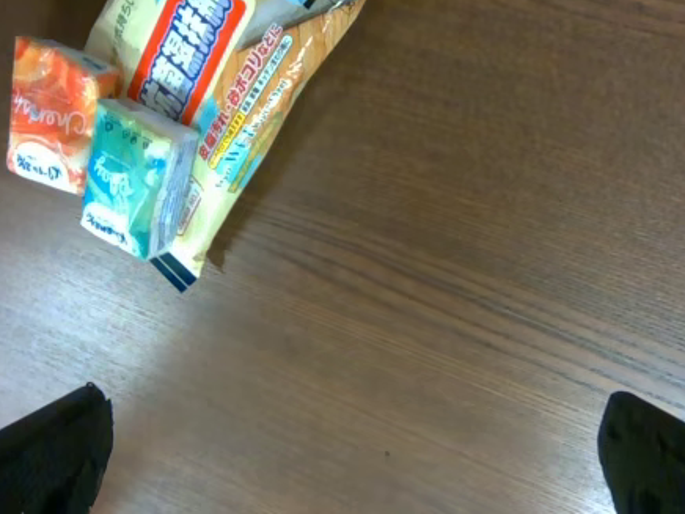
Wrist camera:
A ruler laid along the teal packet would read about 3.0 in.
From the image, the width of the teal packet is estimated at 2.0 in.
